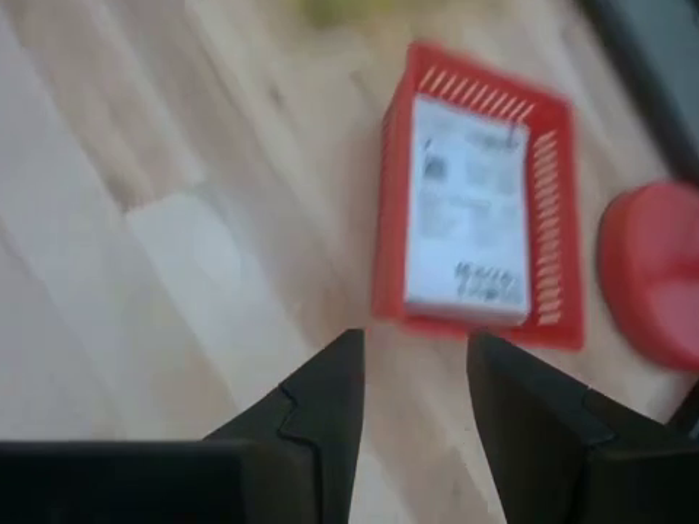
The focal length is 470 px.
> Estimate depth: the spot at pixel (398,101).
~0.255 meters.
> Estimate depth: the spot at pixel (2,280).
~0.201 meters.
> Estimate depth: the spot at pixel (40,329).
~0.202 meters.
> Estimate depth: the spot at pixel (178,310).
~0.223 meters.
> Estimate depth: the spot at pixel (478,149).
~0.271 meters.
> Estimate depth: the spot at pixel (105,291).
~0.214 meters.
